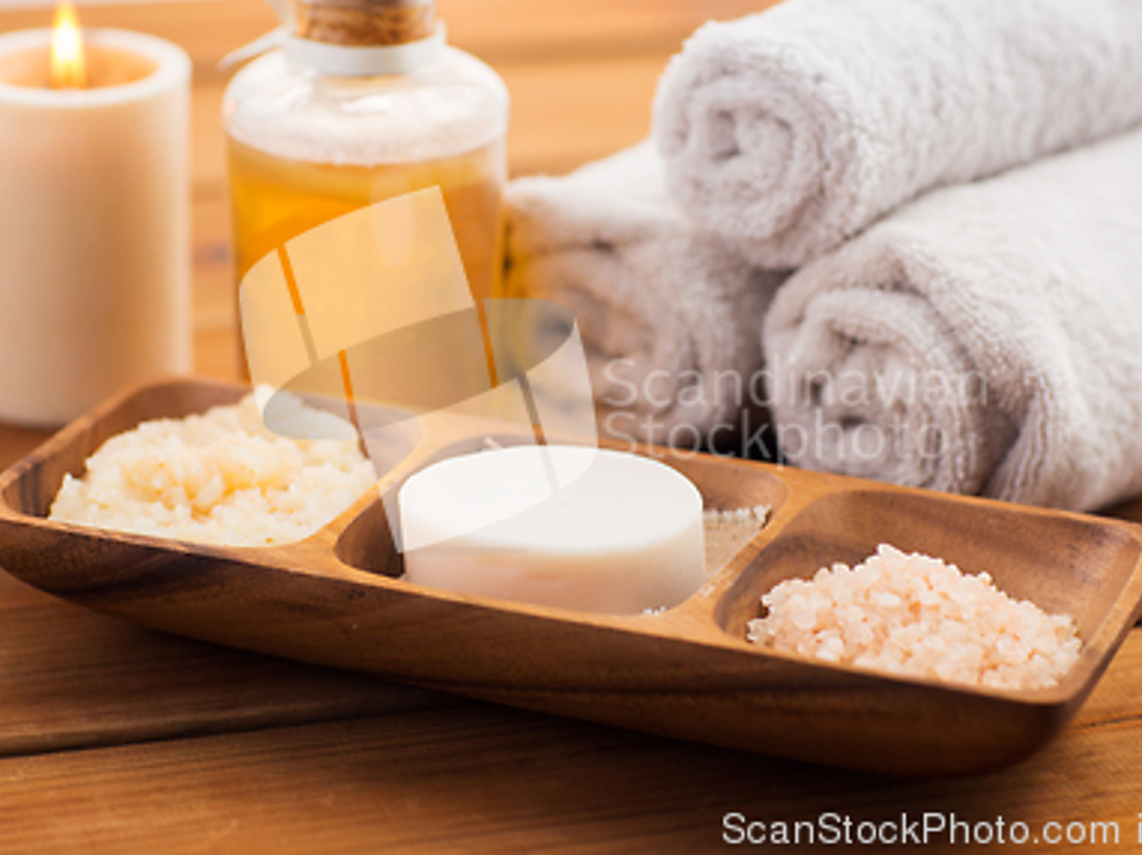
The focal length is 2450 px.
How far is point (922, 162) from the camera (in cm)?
68.1
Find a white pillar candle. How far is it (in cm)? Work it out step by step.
Pixel: (70, 222)
Edge pixels: (61, 423), (85, 34)
Size in the image = sqrt((85 - 61)^2 + (423 - 34)^2) = 390 px
Real size: about 11.6 cm
Depth = focal length * real size / size in the image = 2450 * 11.6 / 390 = 72.9 cm
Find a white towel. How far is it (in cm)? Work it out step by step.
Pixel: (644, 297)
Edge pixels: (551, 177), (739, 428)
Size in the image = sqrt((739 - 551)^2 + (428 - 177)^2) = 314 px
Real size: about 9.3 cm
Depth = focal length * real size / size in the image = 2450 * 9.3 / 314 = 72.6 cm
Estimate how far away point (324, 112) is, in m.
0.69
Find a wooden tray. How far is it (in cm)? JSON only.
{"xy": [605, 650], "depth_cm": 55.9}
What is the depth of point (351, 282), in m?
0.70
